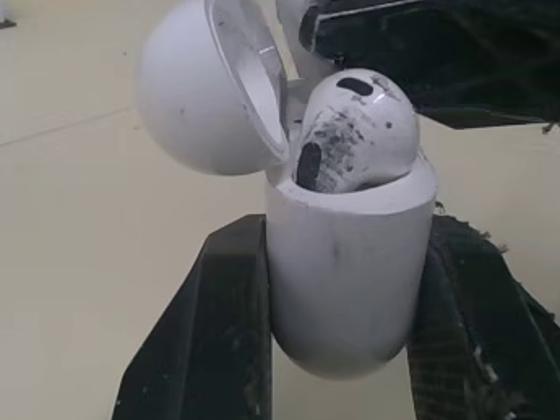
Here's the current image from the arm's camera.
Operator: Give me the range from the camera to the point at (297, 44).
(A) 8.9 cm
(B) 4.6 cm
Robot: A
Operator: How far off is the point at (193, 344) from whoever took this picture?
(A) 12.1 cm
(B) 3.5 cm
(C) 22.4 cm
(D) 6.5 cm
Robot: D
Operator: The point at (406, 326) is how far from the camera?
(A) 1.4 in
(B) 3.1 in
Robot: B
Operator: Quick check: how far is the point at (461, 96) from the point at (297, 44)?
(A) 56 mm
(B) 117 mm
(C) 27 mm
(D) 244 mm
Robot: C
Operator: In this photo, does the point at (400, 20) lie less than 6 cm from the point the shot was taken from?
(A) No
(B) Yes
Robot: A
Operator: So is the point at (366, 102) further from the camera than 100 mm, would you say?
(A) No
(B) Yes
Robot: A
